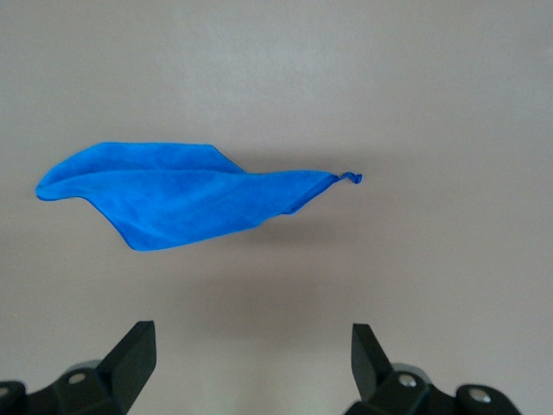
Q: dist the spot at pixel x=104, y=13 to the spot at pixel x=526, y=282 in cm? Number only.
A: 69.3
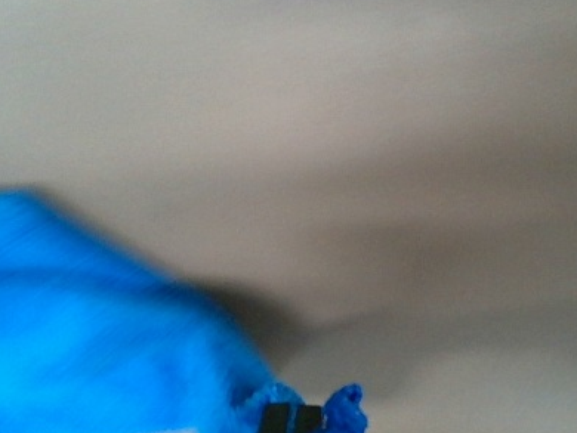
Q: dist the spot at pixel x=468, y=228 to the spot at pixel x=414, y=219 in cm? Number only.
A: 1.6
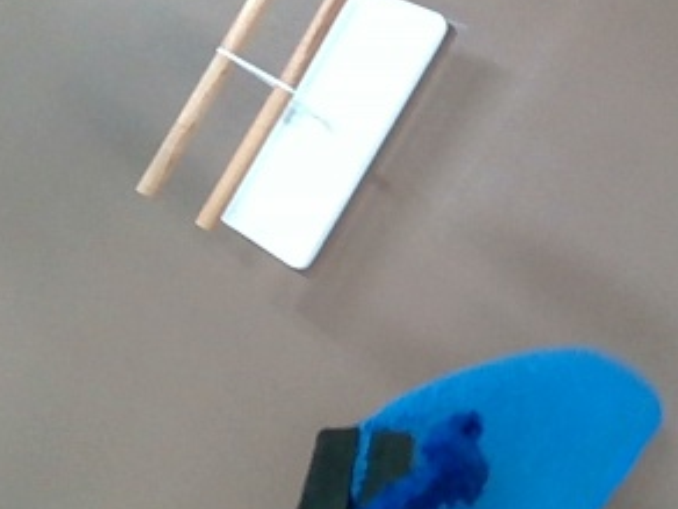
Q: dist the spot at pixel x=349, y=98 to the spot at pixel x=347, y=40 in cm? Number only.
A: 5.8
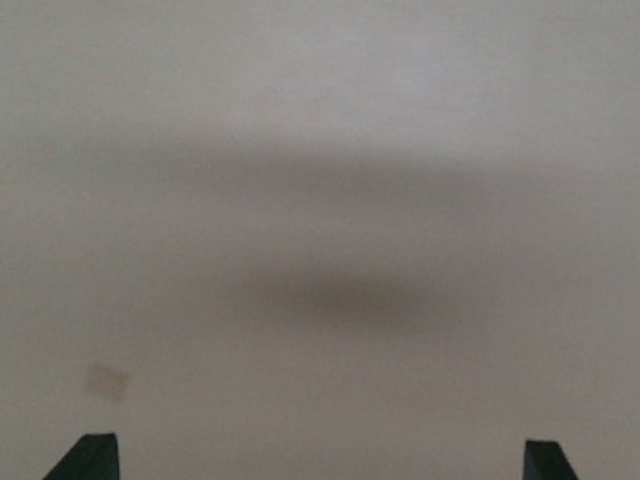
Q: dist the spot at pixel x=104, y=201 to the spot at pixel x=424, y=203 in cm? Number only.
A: 22.7
